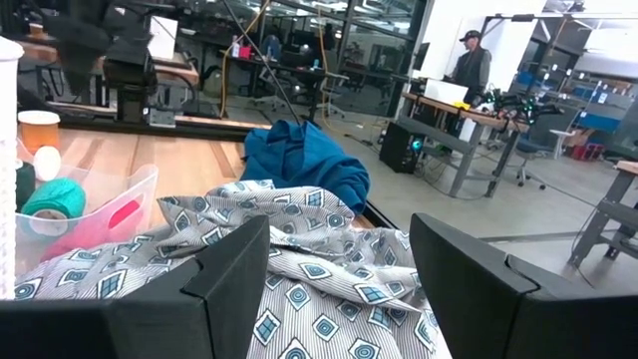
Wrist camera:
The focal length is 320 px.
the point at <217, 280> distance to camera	6 cm
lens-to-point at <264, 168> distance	58 cm
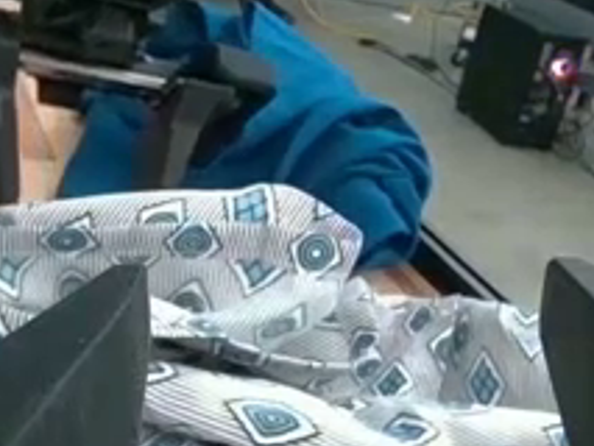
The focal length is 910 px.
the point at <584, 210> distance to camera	291 cm
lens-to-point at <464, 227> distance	261 cm
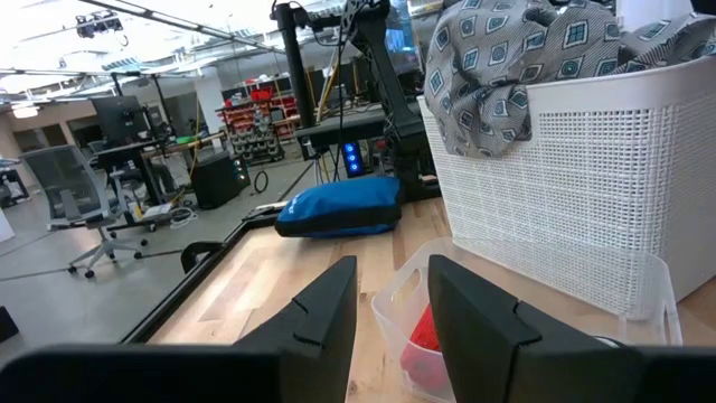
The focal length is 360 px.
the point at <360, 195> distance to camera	64 cm
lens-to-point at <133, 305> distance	264 cm
